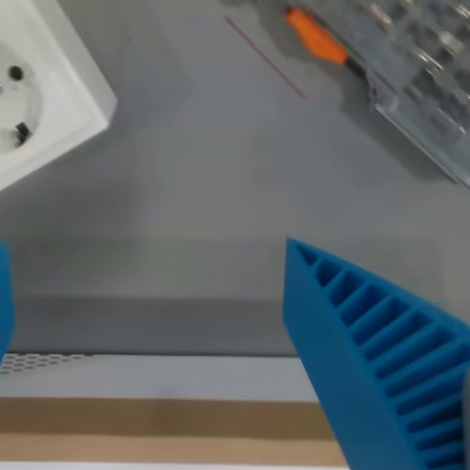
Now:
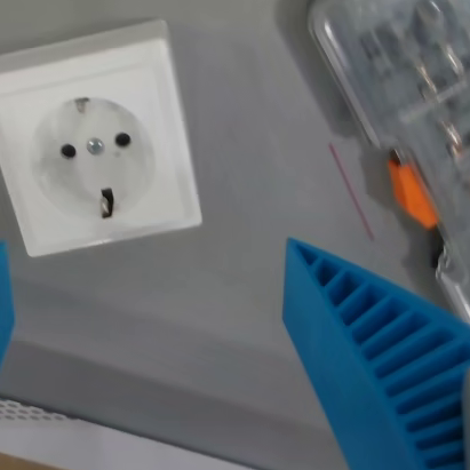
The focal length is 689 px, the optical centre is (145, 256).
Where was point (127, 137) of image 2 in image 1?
[18, 69]
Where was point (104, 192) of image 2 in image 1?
[18, 127]
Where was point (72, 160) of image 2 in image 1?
out of view
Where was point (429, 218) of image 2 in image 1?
[337, 54]
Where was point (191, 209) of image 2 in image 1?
[92, 115]
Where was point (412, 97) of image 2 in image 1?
out of view
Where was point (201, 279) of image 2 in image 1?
[157, 188]
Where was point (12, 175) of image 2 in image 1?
out of view
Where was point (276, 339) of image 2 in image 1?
[249, 223]
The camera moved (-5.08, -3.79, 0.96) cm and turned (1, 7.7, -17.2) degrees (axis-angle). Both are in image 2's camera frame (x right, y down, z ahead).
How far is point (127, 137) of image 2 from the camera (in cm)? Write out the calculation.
In image 1: (18, 69)
Lens distortion: small
With the camera's turn undone = (18, 69) rotated by (-1, -7.7, 17.2) degrees = (-17, 33)
Parallax in x = -17 − 127 = -144 px
Pixels from centre = -17 − 145 = -162 px
Depth = (focal length × move right − pixels from centre × move ahead) ÷ parallax = (689 × (-5.08) − (-162) × 0.96) ÷ (-144) = (-3500.12 − (-155.52)) ÷ (-144) = -3344.6 ÷ (-144) = 23.2 cm
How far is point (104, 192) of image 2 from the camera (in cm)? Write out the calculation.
In image 1: (18, 127)
Lens distortion: small
With the camera's turn undone = (18, 127) rotated by (-1, -7.7, 17.2) degrees = (-35, 89)
Parallax in x = -35 − 104 = -139 px
Pixels from centre = -35 − 145 = -180 px
Depth = (focal length × move right − pixels from centre × move ahead) ÷ parallax = (689 × (-5.08) − (-180) × 0.96) ÷ (-139) = (-3500.12 − (-172.8)) ÷ (-139) = -3327.32 ÷ (-139) = 23.9 cm
